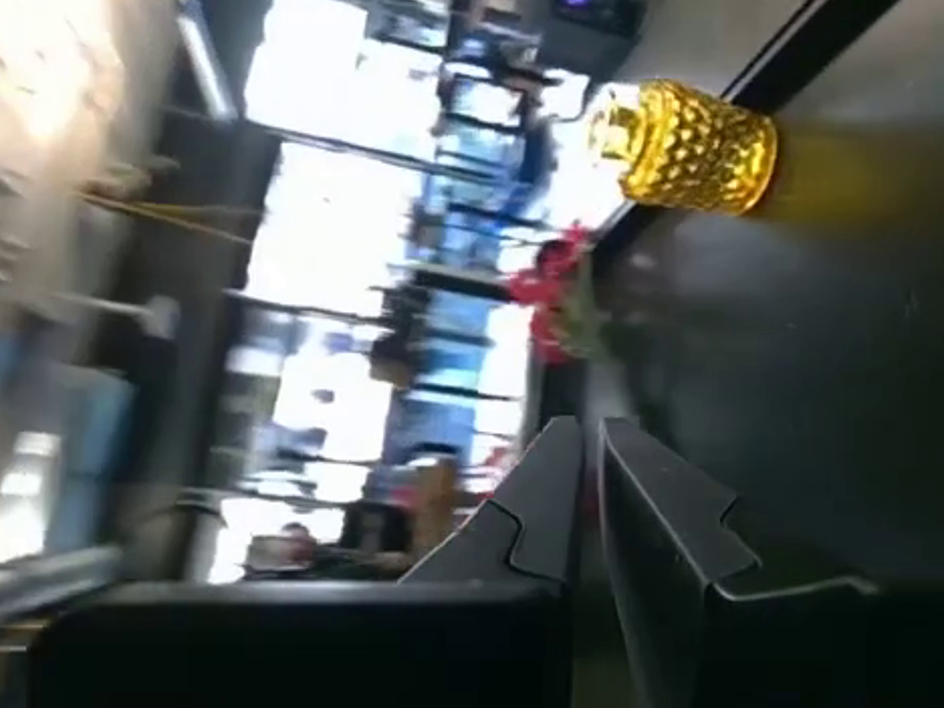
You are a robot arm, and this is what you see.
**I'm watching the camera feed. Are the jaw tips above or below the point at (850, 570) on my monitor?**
above

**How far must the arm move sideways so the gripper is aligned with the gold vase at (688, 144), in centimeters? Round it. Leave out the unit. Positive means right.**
+7

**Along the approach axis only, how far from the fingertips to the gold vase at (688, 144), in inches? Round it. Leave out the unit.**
11

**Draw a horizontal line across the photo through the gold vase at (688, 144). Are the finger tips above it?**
no

